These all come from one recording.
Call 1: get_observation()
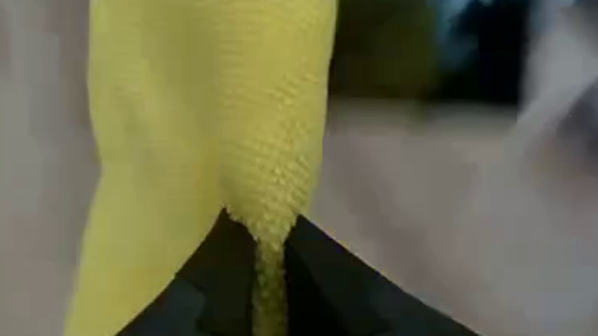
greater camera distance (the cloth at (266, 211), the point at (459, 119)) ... The point at (459, 119)
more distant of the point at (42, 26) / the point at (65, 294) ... The point at (42, 26)
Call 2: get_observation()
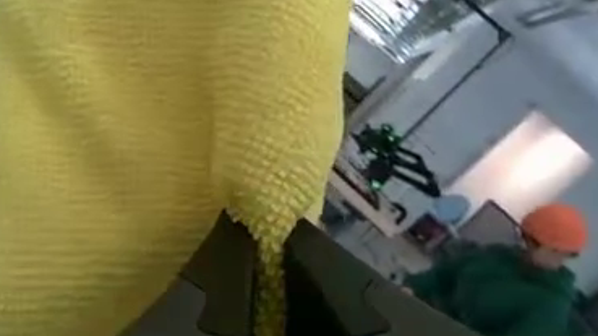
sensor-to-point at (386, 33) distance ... 318 centimeters
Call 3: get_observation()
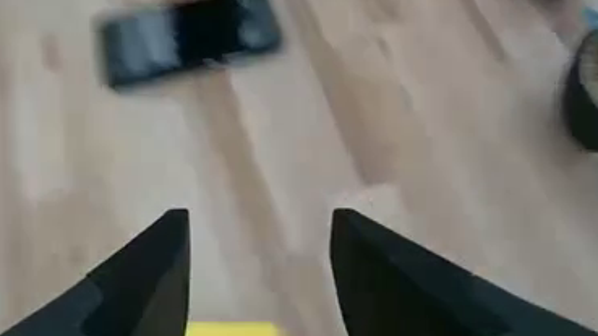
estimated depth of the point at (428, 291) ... 7 centimeters
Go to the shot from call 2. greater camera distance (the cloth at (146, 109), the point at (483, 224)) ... The point at (483, 224)
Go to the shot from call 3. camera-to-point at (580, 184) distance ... 41 centimeters
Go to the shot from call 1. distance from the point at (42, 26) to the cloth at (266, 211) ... 32 centimeters
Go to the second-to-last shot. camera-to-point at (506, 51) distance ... 279 centimeters
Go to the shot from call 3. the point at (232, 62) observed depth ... 44 centimeters
